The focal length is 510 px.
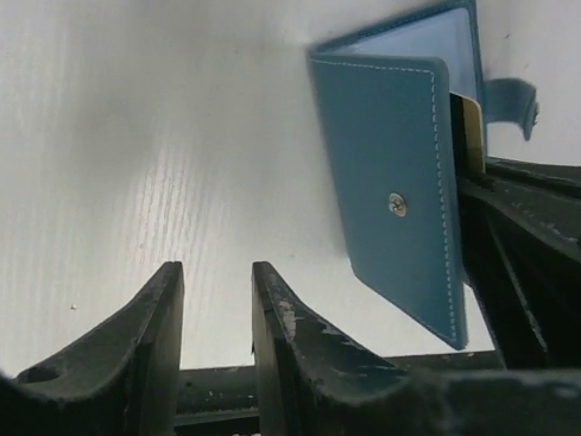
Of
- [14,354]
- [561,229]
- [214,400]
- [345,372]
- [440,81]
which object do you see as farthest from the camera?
[214,400]

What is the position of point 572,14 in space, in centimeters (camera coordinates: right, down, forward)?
(13.6, -10.0, 26.8)

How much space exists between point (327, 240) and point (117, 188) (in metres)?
0.102

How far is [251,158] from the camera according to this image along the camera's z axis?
21.5 centimetres

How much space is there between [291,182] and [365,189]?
0.119 ft

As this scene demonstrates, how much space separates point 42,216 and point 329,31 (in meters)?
0.136

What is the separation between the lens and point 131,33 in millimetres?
178

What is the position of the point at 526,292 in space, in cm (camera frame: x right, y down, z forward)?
(6.4, 2.1, 15.1)

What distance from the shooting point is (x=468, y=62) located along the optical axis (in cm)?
24.8

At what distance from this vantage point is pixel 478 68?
0.250 m

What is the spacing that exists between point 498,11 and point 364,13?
7.2 cm

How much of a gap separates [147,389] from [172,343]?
1.49 inches

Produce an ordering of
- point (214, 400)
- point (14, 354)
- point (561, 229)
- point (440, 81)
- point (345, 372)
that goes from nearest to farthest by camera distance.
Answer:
point (345, 372)
point (561, 229)
point (440, 81)
point (14, 354)
point (214, 400)

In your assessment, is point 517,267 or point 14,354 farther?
point 14,354

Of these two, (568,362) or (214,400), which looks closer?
(568,362)

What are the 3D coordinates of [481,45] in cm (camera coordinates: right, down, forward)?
(8.8, -8.0, 25.0)

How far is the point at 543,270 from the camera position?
5.65 inches

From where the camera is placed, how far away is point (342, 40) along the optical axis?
8.52 inches

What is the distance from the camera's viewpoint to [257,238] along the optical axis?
0.229 metres

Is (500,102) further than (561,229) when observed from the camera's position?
Yes

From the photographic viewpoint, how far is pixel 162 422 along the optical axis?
98 millimetres

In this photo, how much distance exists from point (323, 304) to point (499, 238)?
118 millimetres

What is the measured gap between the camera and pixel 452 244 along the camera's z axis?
165mm
